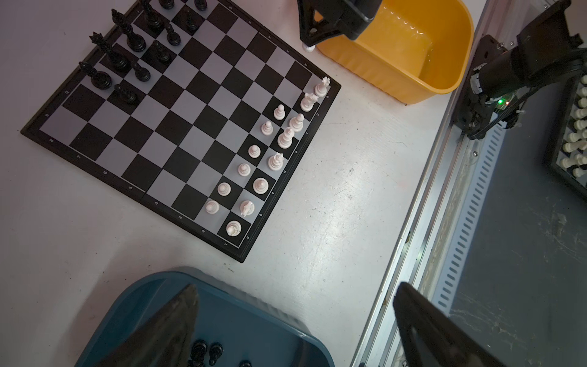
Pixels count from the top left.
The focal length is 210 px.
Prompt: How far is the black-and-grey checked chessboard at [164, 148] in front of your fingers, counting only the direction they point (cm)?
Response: 18.7

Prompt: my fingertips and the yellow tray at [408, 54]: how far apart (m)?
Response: 0.430

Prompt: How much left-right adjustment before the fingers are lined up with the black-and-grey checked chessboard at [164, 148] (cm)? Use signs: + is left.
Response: 16.0

